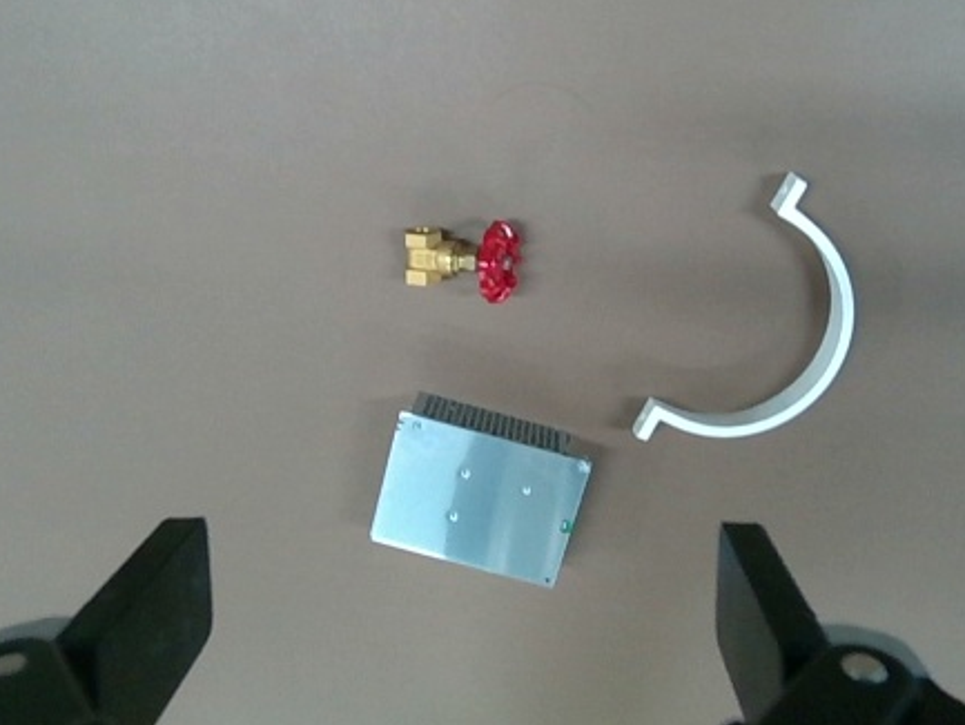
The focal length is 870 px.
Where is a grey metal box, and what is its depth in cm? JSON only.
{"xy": [482, 489], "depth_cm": 57.1}
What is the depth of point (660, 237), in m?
0.57
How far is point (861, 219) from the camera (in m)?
0.56
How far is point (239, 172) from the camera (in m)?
0.57
